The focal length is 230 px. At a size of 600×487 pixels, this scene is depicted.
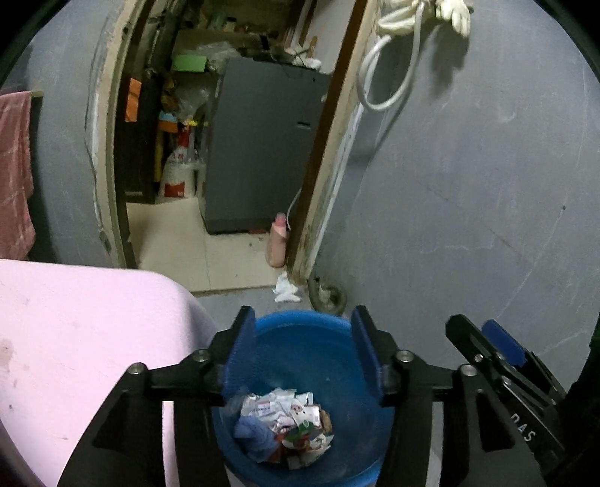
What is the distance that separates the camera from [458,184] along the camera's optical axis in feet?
1.440

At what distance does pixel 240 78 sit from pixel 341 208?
663mm

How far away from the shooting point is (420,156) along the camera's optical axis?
532mm

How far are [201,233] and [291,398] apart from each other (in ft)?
3.034

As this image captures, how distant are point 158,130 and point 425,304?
1.555 meters

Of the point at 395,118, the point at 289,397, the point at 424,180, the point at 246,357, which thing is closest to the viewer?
the point at 246,357

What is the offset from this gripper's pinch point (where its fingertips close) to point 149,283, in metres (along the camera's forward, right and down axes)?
(0.044, -0.137, -0.006)

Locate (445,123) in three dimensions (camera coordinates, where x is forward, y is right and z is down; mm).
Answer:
(436, 371, -334)

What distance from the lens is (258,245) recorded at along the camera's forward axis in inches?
44.04

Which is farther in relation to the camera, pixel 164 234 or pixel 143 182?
pixel 143 182

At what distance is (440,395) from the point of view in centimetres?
6.3

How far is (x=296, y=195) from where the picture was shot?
1.098 metres

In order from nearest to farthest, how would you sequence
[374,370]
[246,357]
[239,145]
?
1. [374,370]
2. [246,357]
3. [239,145]

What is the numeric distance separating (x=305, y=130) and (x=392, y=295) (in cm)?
80.3

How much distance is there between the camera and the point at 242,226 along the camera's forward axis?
1.138 metres

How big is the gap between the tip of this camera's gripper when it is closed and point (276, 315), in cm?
20.6

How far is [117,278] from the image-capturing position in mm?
164

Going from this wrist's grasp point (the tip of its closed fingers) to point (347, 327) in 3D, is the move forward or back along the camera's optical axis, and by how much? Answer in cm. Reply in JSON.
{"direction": "forward", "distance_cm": 20.8}

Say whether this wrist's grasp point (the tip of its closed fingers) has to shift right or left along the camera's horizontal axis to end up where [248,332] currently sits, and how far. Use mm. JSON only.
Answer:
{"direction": "left", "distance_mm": 25}

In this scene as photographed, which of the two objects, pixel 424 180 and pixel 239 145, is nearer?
pixel 424 180

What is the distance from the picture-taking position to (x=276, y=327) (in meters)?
0.321

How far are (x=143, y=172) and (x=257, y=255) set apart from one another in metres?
0.902

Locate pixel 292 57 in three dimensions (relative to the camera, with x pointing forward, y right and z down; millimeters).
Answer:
(883, -48, -1024)

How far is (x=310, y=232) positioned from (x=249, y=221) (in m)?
0.418

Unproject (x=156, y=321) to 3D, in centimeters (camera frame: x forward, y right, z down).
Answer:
(14.7, -11.3, 5.4)

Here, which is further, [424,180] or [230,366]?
[424,180]

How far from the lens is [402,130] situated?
0.570 m
